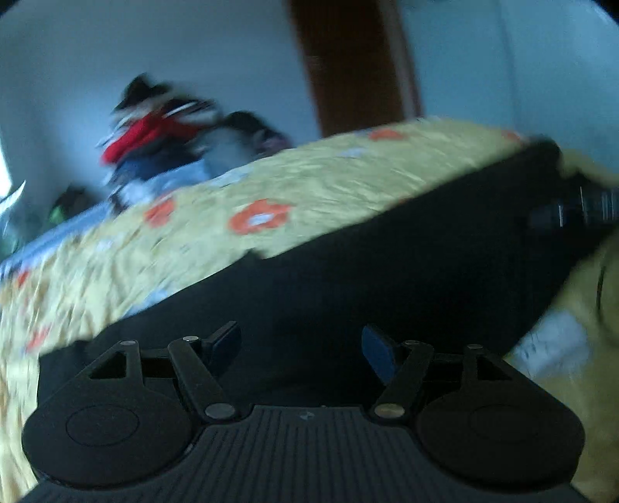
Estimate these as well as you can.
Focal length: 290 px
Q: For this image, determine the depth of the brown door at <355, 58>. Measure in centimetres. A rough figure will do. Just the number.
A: 195
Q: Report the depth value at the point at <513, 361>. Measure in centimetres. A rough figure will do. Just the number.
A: 15
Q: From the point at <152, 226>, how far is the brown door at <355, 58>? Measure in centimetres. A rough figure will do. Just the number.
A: 226
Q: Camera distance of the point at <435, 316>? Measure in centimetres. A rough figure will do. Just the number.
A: 17
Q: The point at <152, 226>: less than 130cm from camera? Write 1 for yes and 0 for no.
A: 1
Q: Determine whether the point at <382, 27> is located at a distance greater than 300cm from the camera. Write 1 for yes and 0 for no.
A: 0
